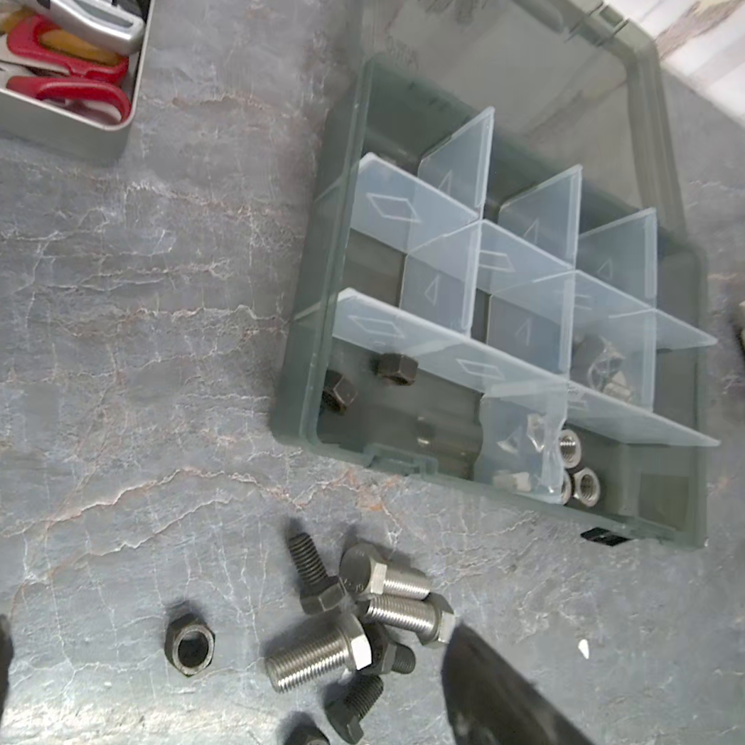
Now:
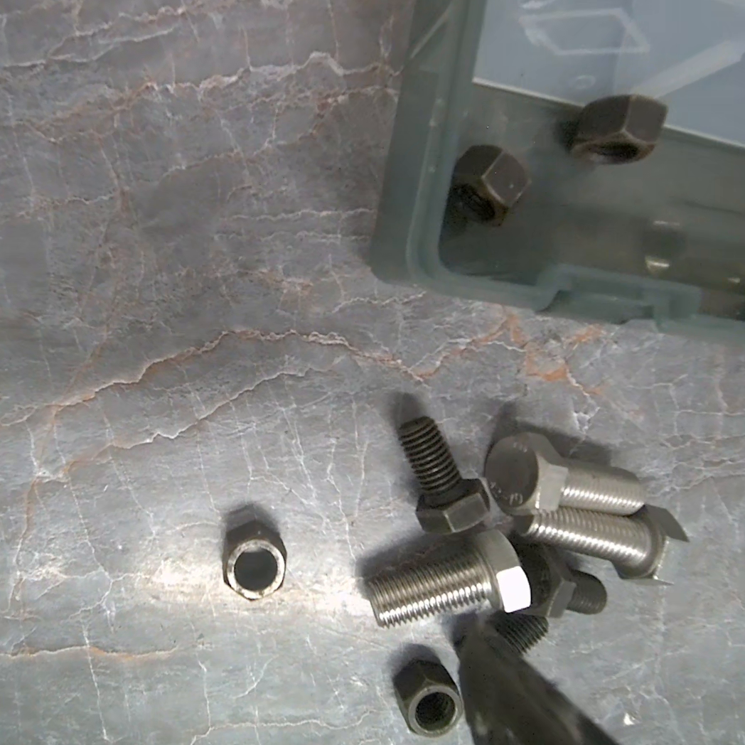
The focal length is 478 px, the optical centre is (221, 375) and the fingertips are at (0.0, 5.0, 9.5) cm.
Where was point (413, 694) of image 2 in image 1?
out of view
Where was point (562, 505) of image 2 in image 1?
[385, 592]
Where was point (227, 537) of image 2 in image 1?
[170, 627]
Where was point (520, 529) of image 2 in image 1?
[362, 612]
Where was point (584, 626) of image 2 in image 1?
[405, 688]
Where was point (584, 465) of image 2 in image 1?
[396, 566]
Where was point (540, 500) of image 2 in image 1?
[373, 587]
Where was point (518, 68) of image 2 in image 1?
[349, 333]
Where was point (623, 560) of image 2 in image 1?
[422, 631]
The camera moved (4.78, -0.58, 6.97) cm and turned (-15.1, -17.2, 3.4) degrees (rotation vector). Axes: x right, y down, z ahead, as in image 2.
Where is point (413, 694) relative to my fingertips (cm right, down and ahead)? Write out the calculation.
Match in image 1: out of view, so can't triangulate
Depth by eye ≈ 16.8 cm
Right of the camera ≈ 6.7 cm
Down from the camera ≈ 10.6 cm
From the fingertips = (right, down, depth) − fingertips = (6.7, 10.6, 16.8) − (0.0, 5.0, 9.5) = (6.7, 5.6, 7.3) cm
If I closed now, would that point be between the fingertips? no
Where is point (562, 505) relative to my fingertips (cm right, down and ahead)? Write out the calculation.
Match in image 1: (385, 592)
Lens distortion: small, but non-square pixels can throw off triangulation
Depth by eye ≈ 15.9 cm
Right of the camera ≈ 11.3 cm
Down from the camera ≈ 4.1 cm
From the fingertips = (right, down, depth) − fingertips = (11.3, 4.1, 15.9) − (0.0, 5.0, 9.5) = (11.3, -0.9, 6.4) cm
If I closed now, would that point be between the fingertips? no
